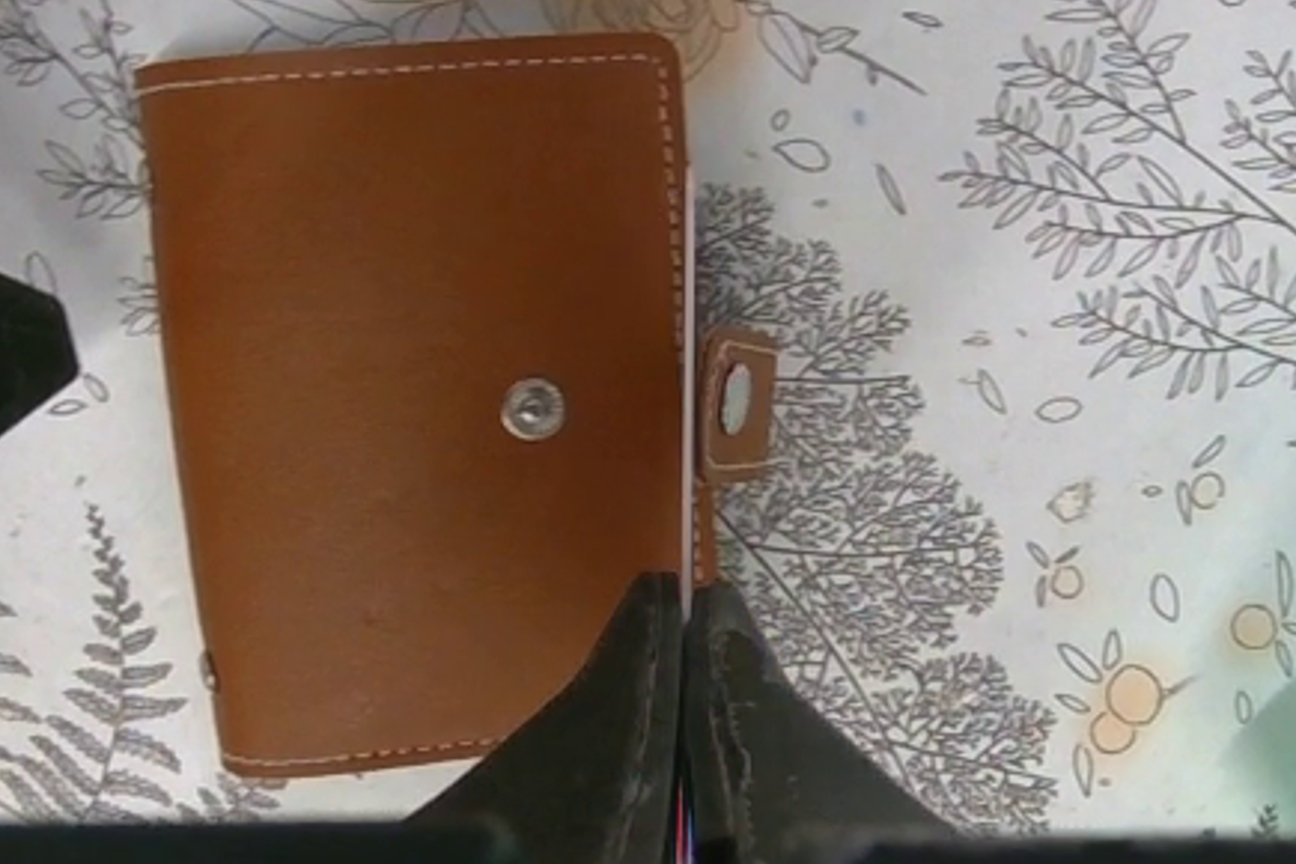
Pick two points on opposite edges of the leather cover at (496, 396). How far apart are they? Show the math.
Actual size ≈ 7.2 cm
Edges: (175, 423), (680, 381)
Apparent size = √((680 - 175)² + (423 - 381)²) = 507 px
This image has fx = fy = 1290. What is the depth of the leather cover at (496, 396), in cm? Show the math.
Depth = focal length × actual size / apparent size = 1290 × 7.2 / 507 = 18.3 cm
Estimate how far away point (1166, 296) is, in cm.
21.1
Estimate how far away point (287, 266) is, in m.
0.178
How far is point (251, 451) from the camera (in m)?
0.182
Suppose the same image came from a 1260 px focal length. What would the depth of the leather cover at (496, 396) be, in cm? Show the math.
Depth = focal length × actual size / apparent size = 1260 × 7.2 / 507 = 17.9 cm
